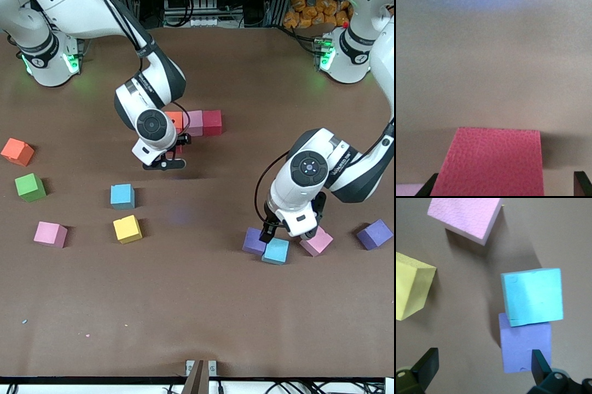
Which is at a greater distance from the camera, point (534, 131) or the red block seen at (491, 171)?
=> Point (534, 131)
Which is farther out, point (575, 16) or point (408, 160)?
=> Point (408, 160)
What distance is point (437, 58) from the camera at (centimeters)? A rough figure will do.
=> 14 centimeters
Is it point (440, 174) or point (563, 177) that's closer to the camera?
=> Point (440, 174)
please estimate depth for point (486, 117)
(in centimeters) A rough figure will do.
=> 16 centimeters
